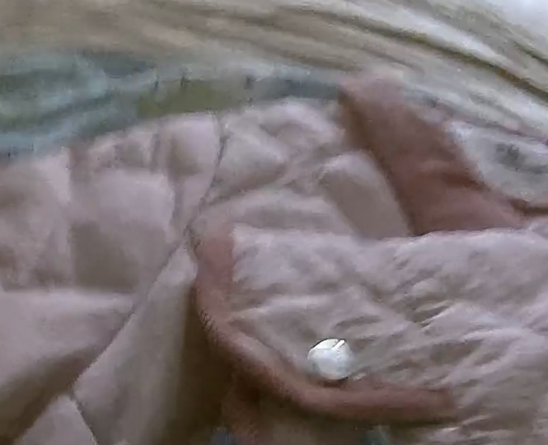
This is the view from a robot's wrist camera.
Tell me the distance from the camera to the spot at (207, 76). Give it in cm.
34.6 centimetres
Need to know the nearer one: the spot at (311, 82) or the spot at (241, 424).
The spot at (241, 424)
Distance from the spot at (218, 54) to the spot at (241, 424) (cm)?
34.2 centimetres
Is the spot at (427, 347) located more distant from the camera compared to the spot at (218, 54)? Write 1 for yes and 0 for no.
0
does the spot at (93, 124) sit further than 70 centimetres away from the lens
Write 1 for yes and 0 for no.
0
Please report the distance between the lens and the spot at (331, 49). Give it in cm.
46.7 centimetres
